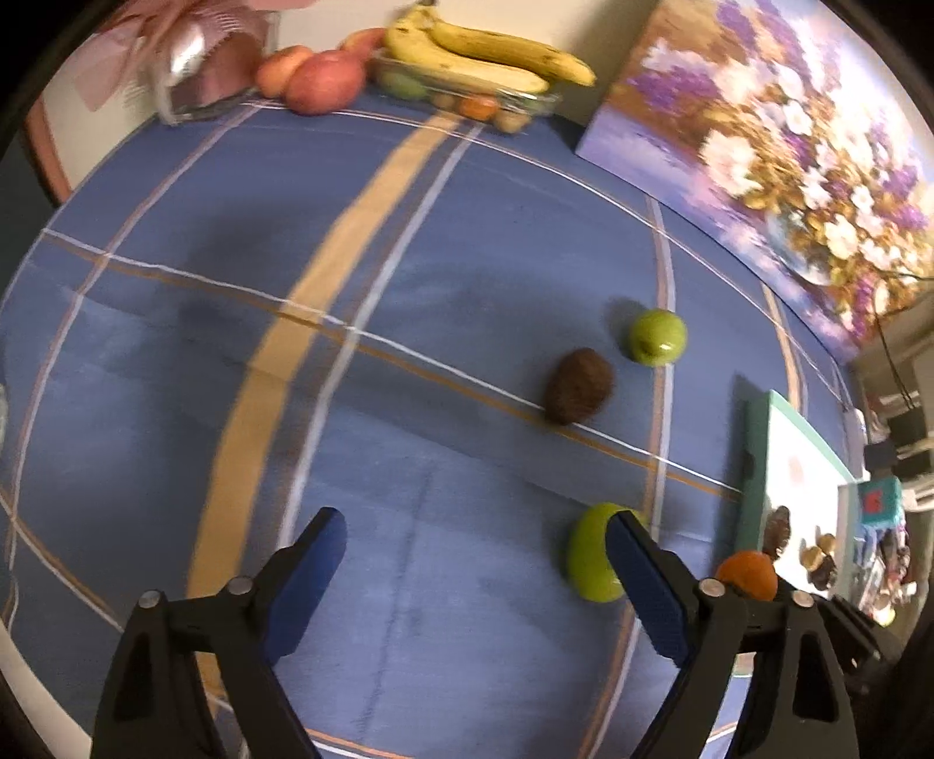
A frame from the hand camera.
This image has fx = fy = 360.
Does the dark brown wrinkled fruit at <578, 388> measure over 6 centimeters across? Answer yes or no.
No.
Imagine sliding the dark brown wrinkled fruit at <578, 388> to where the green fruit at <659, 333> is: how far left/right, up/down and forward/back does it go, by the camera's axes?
Right by 6.2 centimeters; up by 3.7 centimeters; forward by 2.0 centimeters.
